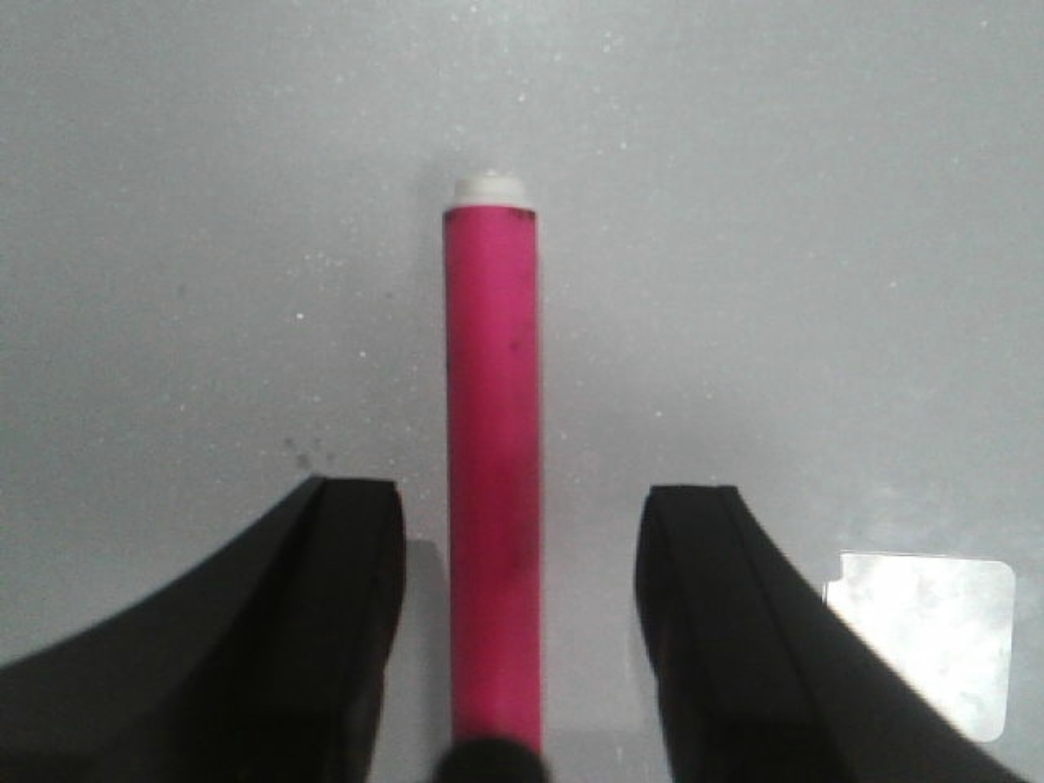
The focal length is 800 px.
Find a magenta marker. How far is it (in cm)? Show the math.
Pixel: (491, 219)
Endpoints: (489, 175), (499, 734)
Apparent span = √((499 − 489)² + (734 − 175)²) = 559 px
Real span ≈ 9.3 cm
Depth = focal length × real span ÷ apparent span = 800 × 9.3 ÷ 559 = 13.3 cm
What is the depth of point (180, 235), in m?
0.147
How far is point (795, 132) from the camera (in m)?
0.143
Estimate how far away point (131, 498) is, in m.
0.149
